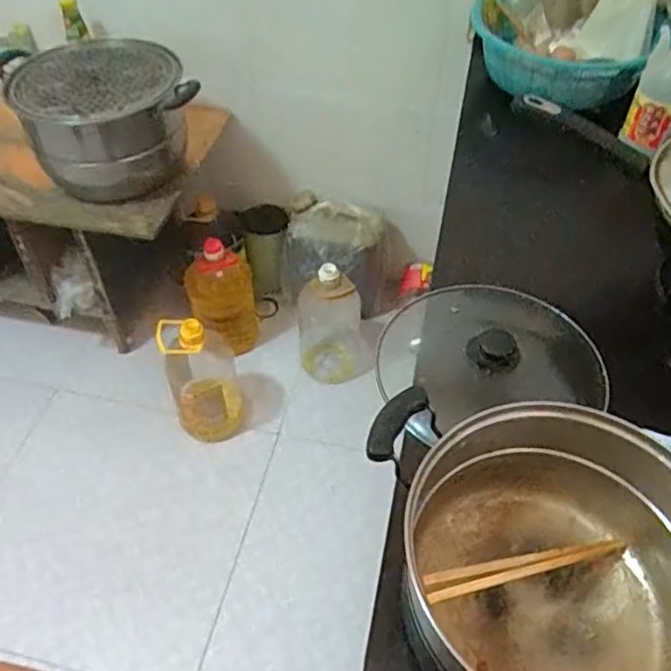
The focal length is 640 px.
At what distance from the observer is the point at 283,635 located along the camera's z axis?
1.32 metres

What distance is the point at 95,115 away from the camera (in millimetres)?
1249

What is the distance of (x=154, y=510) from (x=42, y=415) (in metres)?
0.44

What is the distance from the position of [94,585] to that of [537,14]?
4.780 ft

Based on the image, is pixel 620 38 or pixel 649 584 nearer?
pixel 649 584

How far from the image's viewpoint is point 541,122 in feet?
3.37

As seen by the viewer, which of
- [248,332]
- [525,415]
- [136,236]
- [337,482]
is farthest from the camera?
[248,332]

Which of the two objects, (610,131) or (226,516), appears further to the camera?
(226,516)

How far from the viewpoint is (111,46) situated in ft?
4.65

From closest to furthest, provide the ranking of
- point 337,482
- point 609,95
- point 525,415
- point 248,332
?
point 525,415
point 609,95
point 337,482
point 248,332

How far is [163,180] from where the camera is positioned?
1376mm

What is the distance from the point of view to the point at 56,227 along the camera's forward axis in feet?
4.53

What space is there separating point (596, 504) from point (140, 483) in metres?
1.18

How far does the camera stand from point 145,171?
1.34 metres

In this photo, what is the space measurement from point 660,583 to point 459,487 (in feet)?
0.63

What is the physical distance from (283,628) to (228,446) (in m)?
0.44

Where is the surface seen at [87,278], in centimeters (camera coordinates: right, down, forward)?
(-60.8, -14.0, 157.8)

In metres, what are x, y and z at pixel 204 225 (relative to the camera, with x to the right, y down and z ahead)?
(-0.336, -0.282, 1.645)

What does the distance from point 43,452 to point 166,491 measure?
0.37 m

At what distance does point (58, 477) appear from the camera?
158.3cm

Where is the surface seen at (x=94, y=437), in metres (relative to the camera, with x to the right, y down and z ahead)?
(-0.605, 0.257, 1.621)

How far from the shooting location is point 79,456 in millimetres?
1608

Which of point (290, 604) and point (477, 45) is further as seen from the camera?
point (290, 604)
